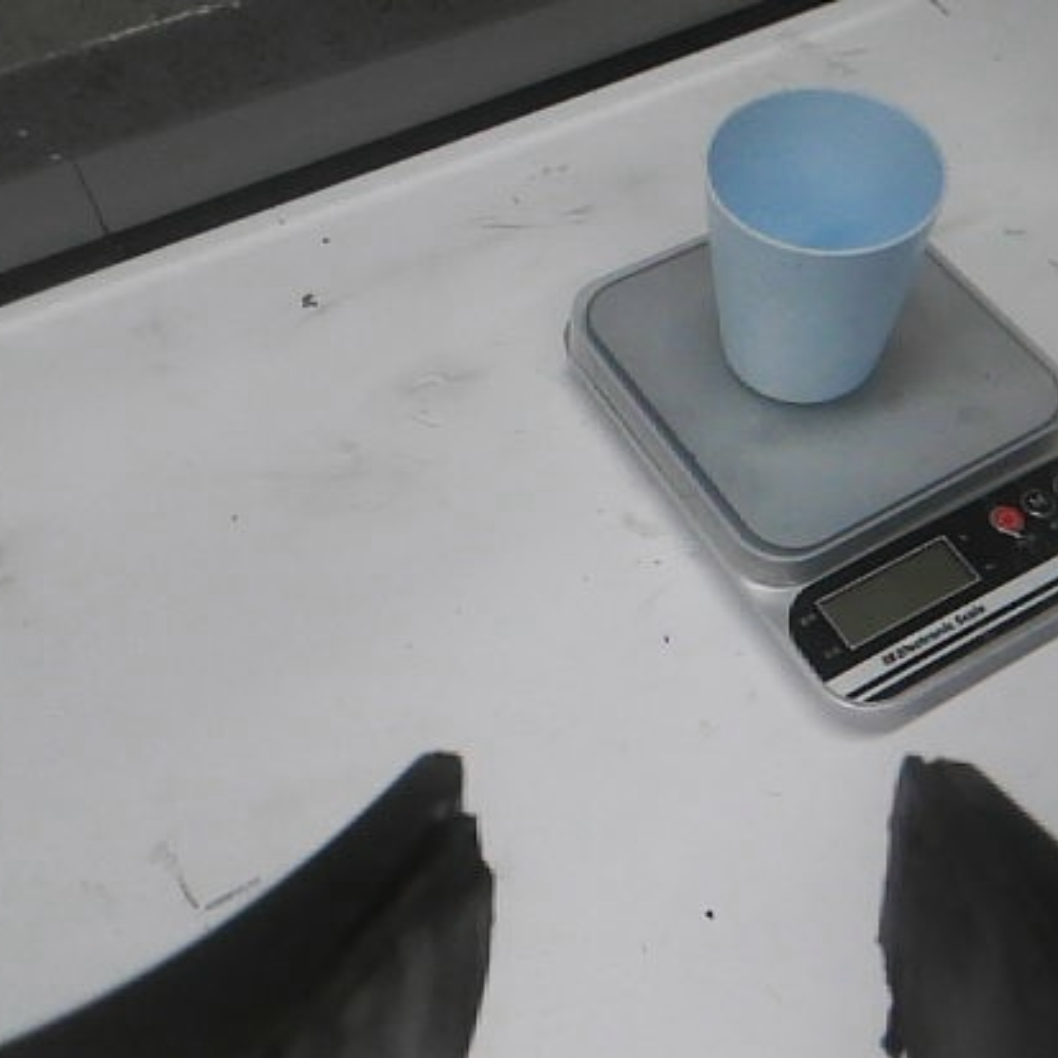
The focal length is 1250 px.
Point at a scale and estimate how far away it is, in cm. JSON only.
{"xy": [918, 526], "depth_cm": 43.0}
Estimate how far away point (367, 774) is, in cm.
40.0
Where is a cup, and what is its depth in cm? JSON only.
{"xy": [821, 178], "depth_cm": 42.3}
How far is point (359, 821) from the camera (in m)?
0.104
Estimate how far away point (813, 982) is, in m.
0.367
